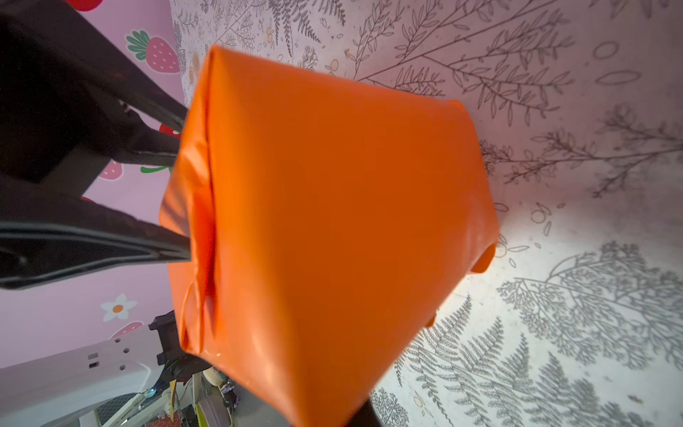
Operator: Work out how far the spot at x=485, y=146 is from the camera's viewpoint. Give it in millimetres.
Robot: Approximately 130 mm
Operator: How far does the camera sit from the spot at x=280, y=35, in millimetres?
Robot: Approximately 240 mm
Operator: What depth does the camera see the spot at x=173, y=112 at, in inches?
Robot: Approximately 3.7 in
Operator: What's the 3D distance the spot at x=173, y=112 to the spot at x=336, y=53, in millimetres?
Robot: Approximately 143 mm
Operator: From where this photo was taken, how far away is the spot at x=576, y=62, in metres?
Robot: Approximately 0.101 m
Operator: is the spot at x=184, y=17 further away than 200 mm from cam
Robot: Yes
